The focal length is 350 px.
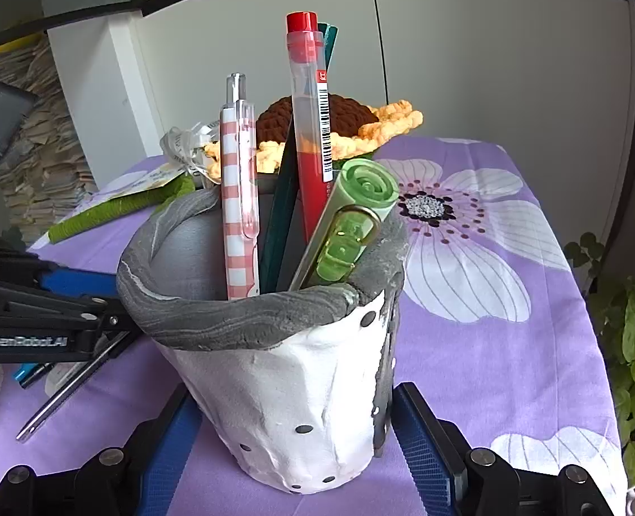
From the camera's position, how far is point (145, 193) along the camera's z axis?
32.8cm

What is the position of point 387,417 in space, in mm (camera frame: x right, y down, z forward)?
(24, 53, 107)

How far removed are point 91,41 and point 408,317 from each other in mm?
869

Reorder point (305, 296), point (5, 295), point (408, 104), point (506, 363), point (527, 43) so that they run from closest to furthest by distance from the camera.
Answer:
point (305, 296) < point (5, 295) < point (506, 363) < point (408, 104) < point (527, 43)

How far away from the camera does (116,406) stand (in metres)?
0.151

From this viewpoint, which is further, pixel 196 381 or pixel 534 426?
pixel 534 426

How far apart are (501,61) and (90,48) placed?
0.862m

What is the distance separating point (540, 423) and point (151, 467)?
15.1 cm

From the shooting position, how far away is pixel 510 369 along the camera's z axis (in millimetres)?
146

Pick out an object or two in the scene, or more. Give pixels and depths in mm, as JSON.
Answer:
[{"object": "red pen", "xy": [312, 115], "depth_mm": 84}, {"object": "green marker", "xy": [351, 228], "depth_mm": 57}, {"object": "pink checked pen", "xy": [238, 194], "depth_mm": 97}]

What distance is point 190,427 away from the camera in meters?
0.095

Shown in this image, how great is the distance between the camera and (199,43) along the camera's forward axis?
60.6 centimetres

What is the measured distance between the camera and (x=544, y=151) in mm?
570

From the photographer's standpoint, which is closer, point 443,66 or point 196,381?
point 196,381

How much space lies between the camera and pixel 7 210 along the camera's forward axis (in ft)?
3.899

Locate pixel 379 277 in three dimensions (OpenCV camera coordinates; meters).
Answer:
(0.011, 0.003, 0.062)

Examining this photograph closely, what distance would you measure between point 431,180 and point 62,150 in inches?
44.69

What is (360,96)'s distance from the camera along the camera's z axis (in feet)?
2.032
